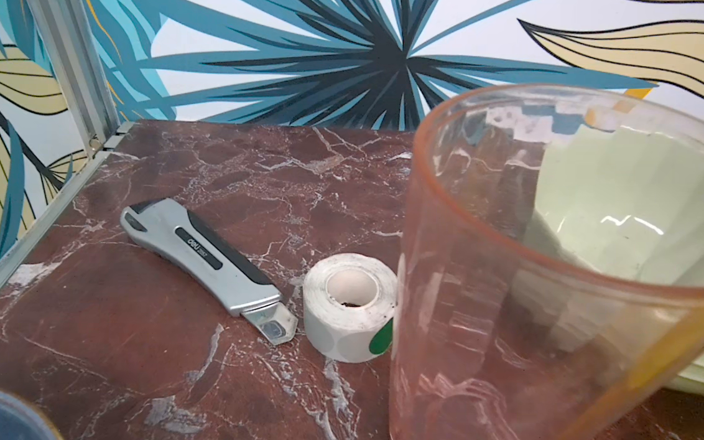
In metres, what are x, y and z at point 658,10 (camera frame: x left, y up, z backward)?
(-0.243, 0.154, -0.399)

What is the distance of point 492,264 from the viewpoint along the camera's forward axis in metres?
0.089

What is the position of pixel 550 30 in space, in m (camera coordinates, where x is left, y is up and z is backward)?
(-0.165, 0.147, -0.407)

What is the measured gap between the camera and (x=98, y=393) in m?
0.196

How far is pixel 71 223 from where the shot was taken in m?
0.294

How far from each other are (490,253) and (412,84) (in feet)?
1.199

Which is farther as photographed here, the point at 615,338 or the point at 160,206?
the point at 160,206

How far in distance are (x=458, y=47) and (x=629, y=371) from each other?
14.26 inches

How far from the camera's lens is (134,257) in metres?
0.272

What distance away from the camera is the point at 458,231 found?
92mm

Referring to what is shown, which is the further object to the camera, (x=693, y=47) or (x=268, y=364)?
(x=693, y=47)

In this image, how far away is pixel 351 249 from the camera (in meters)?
0.293

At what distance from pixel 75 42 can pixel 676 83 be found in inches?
21.80

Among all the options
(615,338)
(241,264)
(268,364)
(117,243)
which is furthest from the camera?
(117,243)

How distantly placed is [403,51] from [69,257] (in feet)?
1.073

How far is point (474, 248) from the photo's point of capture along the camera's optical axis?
0.298 ft

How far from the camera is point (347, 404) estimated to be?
205 millimetres

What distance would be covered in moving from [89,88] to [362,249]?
1.101 feet

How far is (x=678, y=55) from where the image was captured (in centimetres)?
41.7

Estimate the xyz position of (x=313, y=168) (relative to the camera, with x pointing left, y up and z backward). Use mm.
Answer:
(35, 40, -368)

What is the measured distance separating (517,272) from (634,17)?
403 millimetres

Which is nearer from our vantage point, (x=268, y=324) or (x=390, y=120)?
(x=268, y=324)

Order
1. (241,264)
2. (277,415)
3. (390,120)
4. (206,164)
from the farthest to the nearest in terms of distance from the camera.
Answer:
(390,120) > (206,164) > (241,264) > (277,415)
